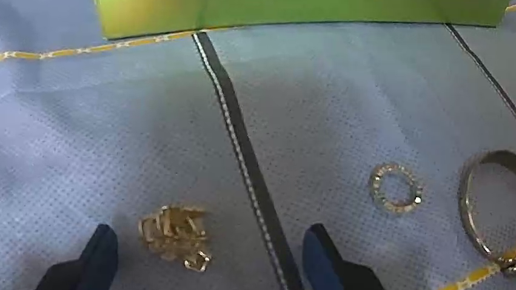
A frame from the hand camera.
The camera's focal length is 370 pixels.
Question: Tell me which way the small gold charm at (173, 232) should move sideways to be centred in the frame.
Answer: Right

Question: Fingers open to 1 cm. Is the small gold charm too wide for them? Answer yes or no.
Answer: Yes

